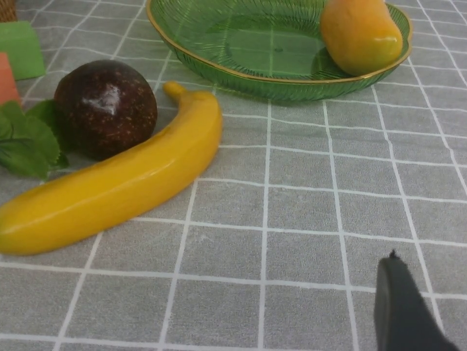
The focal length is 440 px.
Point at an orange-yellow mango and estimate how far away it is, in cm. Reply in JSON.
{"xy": [360, 33], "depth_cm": 38.6}
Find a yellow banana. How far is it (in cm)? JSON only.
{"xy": [105, 189], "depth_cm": 25.1}
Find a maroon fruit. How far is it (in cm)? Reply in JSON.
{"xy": [105, 107], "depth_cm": 28.0}
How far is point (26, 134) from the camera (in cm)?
26.8
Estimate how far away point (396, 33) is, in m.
0.38
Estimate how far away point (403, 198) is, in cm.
31.1
